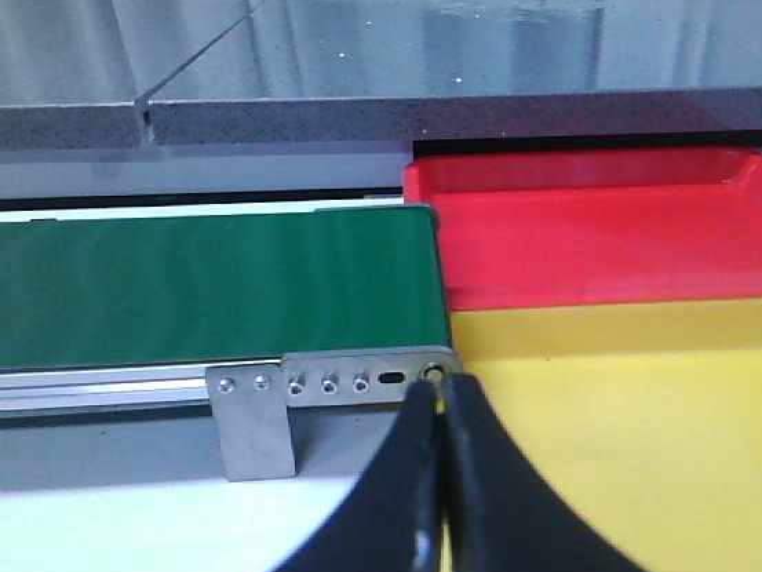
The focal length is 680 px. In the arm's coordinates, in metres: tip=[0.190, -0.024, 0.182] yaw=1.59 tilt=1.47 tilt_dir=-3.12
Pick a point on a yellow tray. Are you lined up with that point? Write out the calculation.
Yellow tray: at (708, 430)
Going straight down, the gripper lands: below the picture
Offset right in the picture ≈ 0.132 m
Offset up in the picture ≈ 0.184 m
Picture right, in the arm's axes = (cos(yaw), sin(yaw)) = (cos(1.59), sin(1.59)) = (-0.019, 1.000)
Picture up, in the arm's axes = (-sin(yaw), cos(yaw)) = (-1.000, -0.019)
Move = offset right × picture right + offset up × picture up = 0.132 × (-0.019, 1.000) + 0.184 × (-1.000, -0.019) = (-0.187, 0.129) m
Target = tip + move = (0.190, -0.024) + (-0.187, 0.129) = (0.003, 0.105) m
Length of the move = √((-0.187)² + 0.129²) = 0.227 m
Lined up (within 0.02 m)? 0.227 ≥ 0.02, so no
